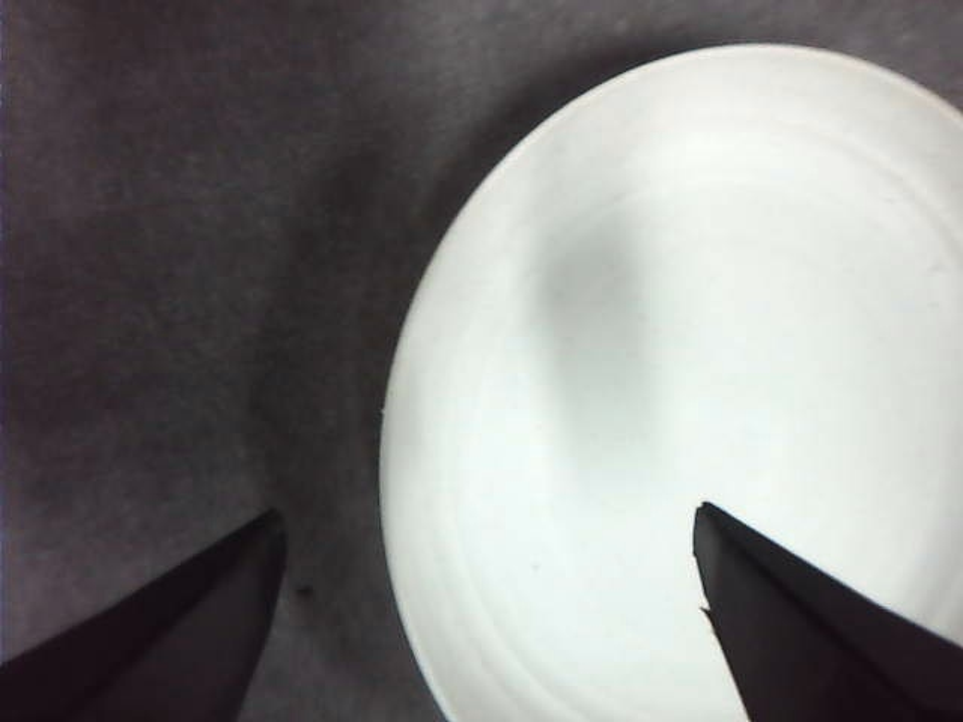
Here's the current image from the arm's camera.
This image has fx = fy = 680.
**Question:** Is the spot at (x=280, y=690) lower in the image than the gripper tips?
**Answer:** Yes.

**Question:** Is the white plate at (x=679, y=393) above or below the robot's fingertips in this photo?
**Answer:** In the photo, the white plate at (x=679, y=393) is above the robot's fingertips.

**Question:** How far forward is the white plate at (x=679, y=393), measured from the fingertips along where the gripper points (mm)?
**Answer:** 69 millimeters from the fingertips.

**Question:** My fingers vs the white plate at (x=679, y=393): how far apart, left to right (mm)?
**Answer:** 50 millimeters to the right.

